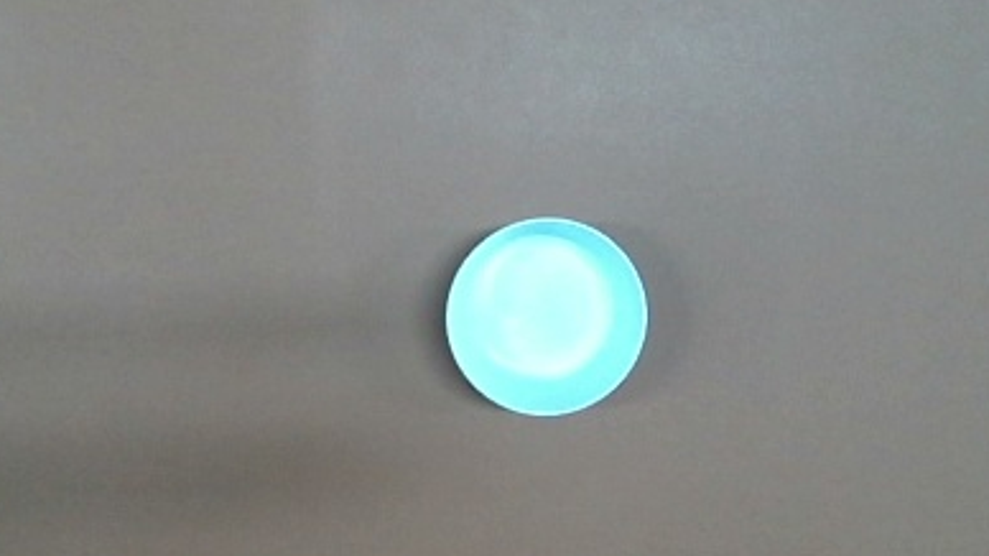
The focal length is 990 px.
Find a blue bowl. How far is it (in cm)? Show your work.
Pixel: (546, 304)
Opposite edges: (447, 316), (646, 316)
Span in pixels = 646 - 447 = 199 px
Physical span ≈ 12.2 cm
Depth = focal length * physical span / span in pixels = 990 * 12.2 / 199 = 60.7 cm
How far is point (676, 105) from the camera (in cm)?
61.4
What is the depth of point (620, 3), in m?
0.60
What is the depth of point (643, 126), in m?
0.62
